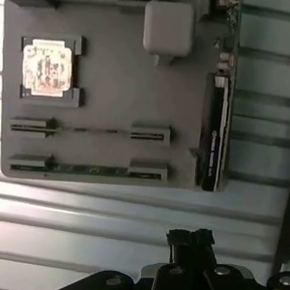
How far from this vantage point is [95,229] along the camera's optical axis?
0.387 m

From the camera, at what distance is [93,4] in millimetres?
342

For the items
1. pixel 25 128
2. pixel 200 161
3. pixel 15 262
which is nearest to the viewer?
pixel 200 161

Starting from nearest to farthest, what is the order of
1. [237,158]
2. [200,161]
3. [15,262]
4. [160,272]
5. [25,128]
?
[160,272] < [200,161] < [25,128] < [237,158] < [15,262]

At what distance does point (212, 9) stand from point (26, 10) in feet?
0.552

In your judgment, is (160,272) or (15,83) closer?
(160,272)

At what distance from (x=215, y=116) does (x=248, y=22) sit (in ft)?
0.397

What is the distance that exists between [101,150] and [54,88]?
0.072 m

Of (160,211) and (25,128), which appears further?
(160,211)

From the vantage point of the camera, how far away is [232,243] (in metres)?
0.384

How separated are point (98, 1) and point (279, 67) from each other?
178 millimetres

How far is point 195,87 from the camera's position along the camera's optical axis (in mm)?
350

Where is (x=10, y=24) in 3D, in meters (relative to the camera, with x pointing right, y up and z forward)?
(-0.123, 0.111, 0.349)

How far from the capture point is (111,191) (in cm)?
38.0

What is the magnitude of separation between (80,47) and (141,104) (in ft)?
0.246

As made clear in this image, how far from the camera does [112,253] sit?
39.0 cm

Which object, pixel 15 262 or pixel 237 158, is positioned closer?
pixel 237 158

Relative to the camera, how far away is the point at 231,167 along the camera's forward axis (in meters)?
0.371

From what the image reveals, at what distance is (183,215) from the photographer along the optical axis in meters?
0.381

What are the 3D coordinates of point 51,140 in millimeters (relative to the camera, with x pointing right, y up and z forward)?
(-87, 5, 364)

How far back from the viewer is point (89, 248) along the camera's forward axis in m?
0.390

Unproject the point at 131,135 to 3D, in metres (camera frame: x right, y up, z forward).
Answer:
(-0.011, 0.009, 0.341)

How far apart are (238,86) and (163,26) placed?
0.544ft
